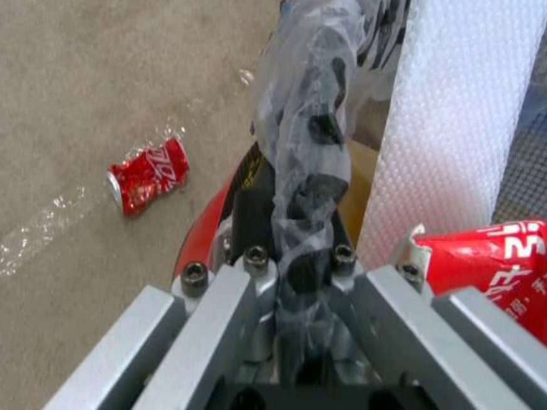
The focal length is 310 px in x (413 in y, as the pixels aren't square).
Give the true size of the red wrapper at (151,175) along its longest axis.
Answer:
Approximately 12.1 cm
